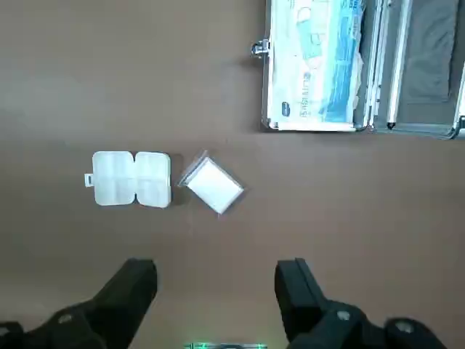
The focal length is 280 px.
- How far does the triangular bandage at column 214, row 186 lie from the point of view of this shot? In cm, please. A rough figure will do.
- 56 cm
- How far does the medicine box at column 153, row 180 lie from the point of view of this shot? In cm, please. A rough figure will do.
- 56 cm
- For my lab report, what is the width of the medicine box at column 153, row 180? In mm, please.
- 109 mm
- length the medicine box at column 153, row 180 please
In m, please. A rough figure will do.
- 0.18 m
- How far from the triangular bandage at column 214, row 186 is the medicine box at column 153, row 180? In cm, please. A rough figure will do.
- 12 cm
